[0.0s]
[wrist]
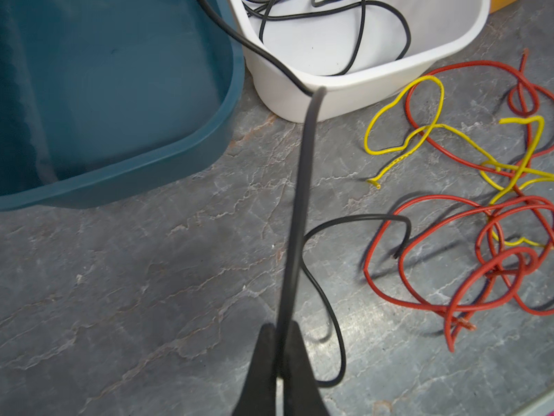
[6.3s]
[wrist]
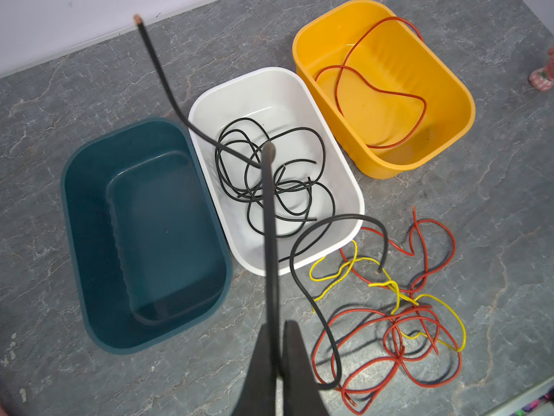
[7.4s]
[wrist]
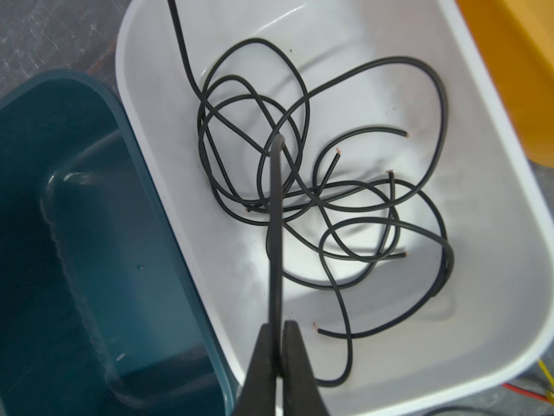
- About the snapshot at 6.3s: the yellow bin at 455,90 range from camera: 12.4 in
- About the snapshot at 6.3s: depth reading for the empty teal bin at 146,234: 13.0 in
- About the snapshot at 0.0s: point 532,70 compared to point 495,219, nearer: point 495,219
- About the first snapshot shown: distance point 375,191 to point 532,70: 8.1 in
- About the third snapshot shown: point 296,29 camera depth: 6.7 in
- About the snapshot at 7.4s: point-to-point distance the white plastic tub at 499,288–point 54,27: 15.2 in
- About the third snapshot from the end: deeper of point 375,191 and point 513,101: point 513,101
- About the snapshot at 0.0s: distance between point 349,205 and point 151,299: 6.2 in
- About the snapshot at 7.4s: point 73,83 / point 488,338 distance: 10.3 in
